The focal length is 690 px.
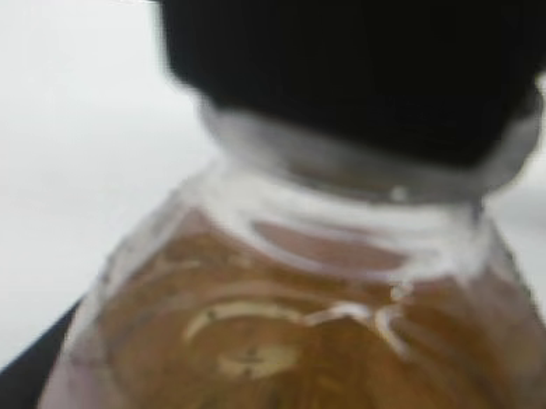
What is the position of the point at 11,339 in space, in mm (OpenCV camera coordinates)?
(-116, 59, 316)

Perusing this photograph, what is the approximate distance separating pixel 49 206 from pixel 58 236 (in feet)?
0.10

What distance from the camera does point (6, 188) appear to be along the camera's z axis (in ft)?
1.37

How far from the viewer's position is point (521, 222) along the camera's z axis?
421 millimetres

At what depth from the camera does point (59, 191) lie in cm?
41.9

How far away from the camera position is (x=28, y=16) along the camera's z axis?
26.31 inches

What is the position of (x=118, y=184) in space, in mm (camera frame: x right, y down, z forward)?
(-96, -13, 430)

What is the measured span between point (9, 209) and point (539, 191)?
33.1 centimetres

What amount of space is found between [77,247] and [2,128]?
0.15m

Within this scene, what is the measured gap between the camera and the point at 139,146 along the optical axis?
47.2cm

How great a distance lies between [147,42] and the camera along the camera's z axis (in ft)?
2.10

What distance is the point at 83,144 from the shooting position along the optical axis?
0.47 m

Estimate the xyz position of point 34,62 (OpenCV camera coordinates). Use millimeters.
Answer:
(-201, -120, 576)

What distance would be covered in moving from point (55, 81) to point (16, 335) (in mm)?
285

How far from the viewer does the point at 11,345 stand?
313mm

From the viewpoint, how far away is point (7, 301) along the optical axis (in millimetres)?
336
